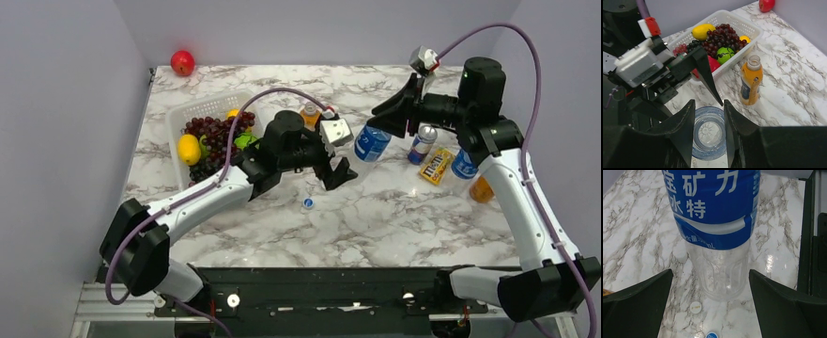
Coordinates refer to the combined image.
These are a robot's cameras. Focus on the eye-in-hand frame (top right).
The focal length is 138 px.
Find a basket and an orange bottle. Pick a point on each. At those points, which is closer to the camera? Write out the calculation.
Basket: at (750, 31), depth: about 57.1 cm
Orange bottle: at (751, 82), depth: about 35.4 cm
Comparison: 35.4 < 57.1
Closer to the camera: orange bottle
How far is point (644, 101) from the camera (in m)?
0.192
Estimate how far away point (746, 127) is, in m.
0.074
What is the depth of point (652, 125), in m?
0.515
